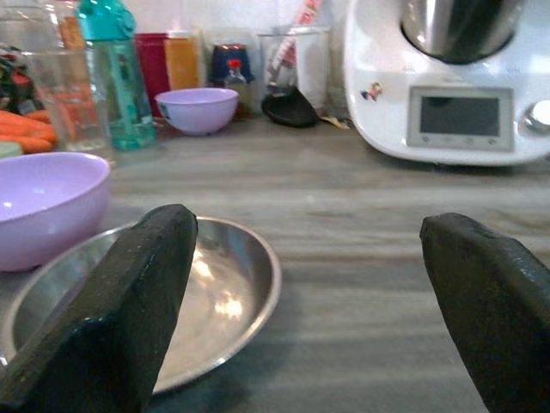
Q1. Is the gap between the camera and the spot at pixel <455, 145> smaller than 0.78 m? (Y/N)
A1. Y

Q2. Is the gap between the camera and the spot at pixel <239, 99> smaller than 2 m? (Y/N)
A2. Y

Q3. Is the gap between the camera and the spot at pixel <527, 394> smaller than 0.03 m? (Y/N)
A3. N

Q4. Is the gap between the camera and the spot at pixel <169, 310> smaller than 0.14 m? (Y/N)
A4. Y

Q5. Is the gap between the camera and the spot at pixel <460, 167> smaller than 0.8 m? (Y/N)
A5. Y

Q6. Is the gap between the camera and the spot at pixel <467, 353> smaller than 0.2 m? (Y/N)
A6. Y

